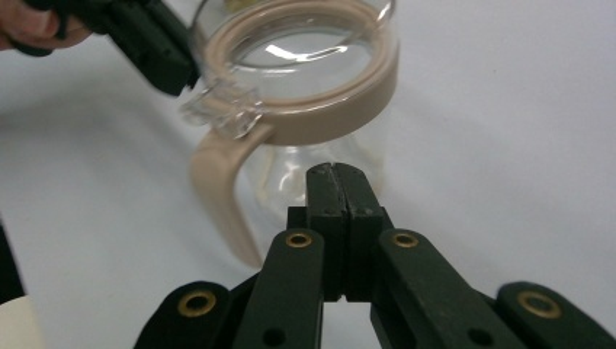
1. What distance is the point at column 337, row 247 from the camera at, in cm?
Roughly 7.7 centimeters
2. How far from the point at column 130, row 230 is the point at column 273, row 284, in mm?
Roughly 173 millimeters
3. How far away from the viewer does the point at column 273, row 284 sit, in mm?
Roughly 57 millimeters
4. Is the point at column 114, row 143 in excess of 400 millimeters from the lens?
No
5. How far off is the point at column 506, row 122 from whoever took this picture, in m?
Roughly 0.205 meters
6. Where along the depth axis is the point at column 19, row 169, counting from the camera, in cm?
Roughly 24.0 centimeters
